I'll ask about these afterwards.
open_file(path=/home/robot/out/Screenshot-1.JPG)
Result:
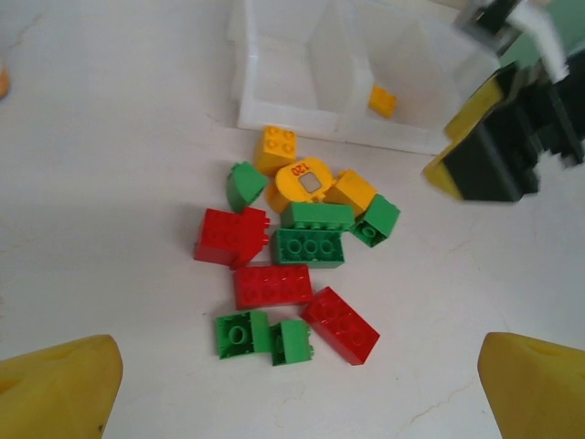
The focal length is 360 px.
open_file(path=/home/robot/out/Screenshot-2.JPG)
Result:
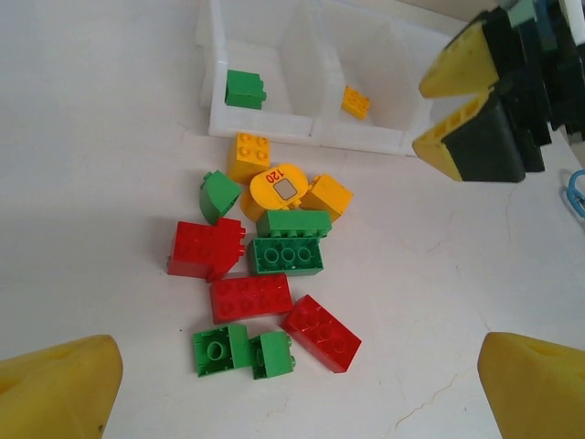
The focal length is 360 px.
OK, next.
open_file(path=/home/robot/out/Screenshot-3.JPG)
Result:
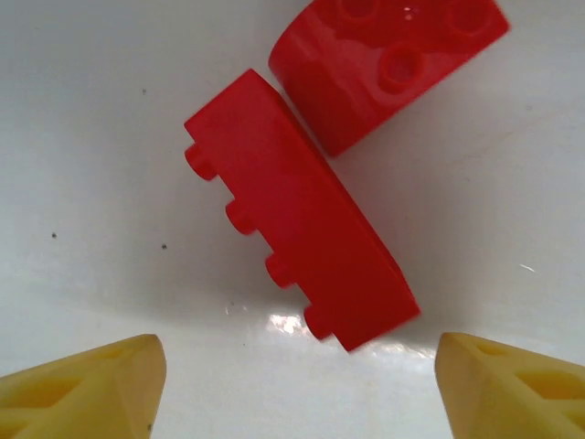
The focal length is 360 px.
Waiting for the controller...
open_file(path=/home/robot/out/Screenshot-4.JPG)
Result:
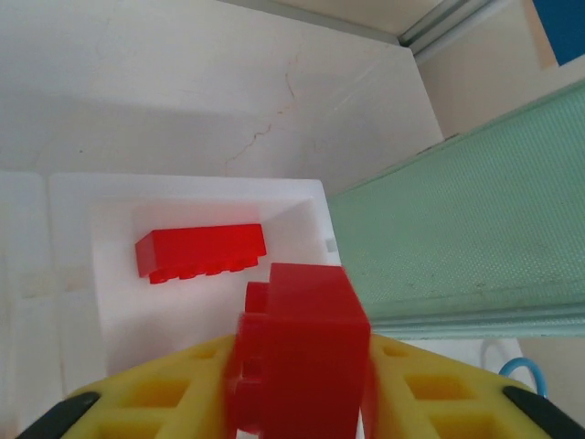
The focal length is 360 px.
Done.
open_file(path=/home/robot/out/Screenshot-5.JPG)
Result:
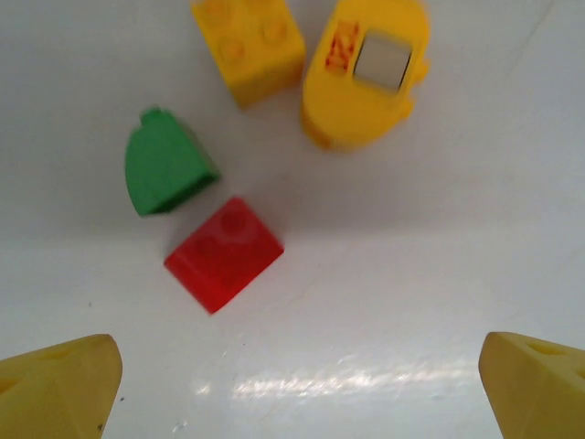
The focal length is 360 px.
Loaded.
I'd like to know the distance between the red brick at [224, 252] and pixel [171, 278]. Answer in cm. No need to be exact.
4

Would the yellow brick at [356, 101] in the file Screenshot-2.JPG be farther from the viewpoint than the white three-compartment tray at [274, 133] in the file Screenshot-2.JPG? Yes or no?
yes

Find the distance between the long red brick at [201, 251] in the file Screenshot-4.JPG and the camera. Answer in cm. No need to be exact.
19

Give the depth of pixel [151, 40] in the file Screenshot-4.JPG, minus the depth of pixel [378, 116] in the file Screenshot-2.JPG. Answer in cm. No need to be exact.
-22

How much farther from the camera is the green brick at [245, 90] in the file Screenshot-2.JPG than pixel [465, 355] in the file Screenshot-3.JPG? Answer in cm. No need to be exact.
29

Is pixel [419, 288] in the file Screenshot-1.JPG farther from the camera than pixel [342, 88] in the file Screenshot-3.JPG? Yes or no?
yes

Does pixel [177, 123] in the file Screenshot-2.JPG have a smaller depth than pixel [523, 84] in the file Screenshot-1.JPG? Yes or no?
no

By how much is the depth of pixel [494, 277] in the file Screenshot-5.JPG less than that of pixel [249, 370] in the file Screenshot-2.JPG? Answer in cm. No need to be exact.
11

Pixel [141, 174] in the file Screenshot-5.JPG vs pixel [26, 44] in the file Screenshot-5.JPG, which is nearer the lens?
pixel [141, 174] in the file Screenshot-5.JPG

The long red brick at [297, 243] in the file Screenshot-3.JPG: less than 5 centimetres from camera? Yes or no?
no

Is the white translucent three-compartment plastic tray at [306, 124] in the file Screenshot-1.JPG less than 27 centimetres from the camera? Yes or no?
no

